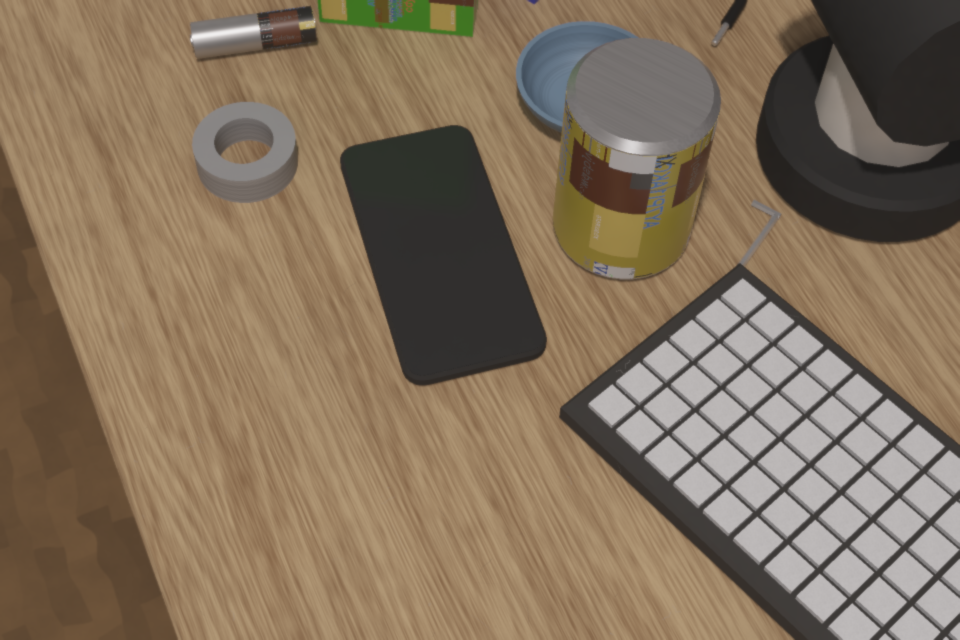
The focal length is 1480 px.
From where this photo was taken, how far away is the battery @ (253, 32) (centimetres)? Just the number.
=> 84.5
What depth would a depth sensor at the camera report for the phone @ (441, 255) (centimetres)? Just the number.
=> 77.5
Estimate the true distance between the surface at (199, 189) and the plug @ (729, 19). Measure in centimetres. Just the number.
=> 32.4
